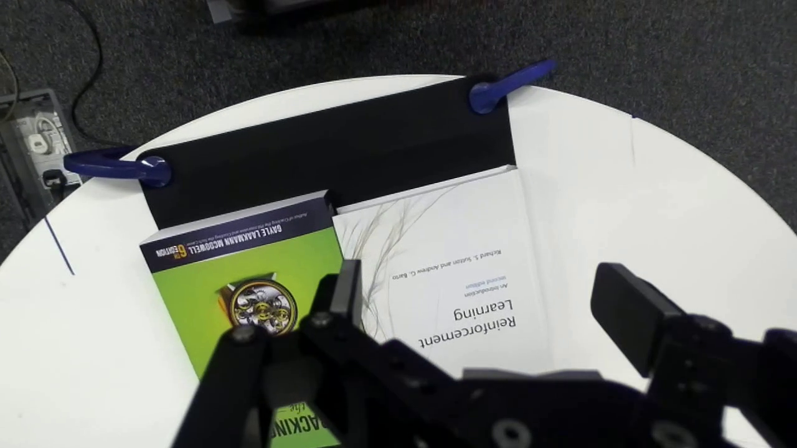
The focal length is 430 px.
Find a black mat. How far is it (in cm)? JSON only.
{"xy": [324, 155], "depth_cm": 42.5}
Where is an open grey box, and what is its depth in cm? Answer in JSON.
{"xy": [60, 122], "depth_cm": 110.8}
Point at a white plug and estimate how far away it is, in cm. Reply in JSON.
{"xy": [38, 144], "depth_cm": 114.7}
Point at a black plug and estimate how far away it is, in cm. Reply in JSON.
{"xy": [55, 178], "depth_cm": 118.0}
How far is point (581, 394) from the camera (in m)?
0.084
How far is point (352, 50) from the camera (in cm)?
109.4
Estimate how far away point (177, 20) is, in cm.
105.9
